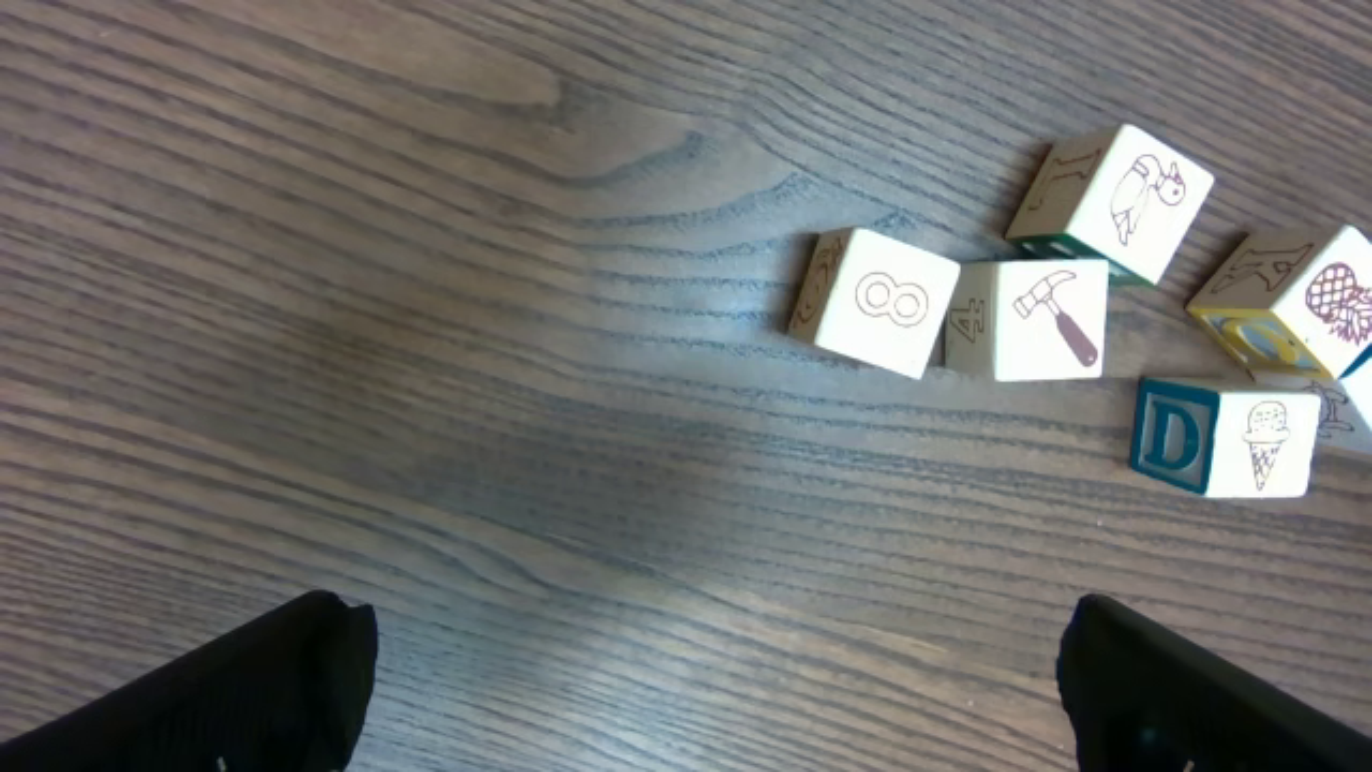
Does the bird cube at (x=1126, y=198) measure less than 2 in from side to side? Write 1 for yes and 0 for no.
1
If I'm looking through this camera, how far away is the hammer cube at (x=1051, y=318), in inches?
6.8
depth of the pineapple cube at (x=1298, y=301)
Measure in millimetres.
181
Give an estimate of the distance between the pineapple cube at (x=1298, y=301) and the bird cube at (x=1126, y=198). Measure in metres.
0.057
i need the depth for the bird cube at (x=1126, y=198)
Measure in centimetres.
17.2
